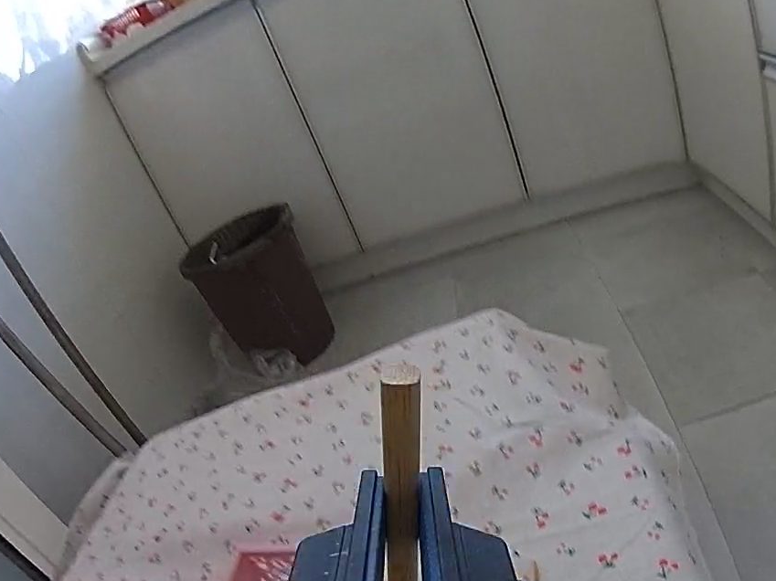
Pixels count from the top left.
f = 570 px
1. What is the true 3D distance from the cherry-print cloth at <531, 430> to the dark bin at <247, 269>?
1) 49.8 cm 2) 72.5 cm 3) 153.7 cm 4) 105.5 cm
2
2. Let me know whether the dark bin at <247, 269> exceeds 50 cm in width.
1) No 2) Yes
1
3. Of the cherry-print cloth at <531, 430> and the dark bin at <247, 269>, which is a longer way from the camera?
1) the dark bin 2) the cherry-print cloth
1
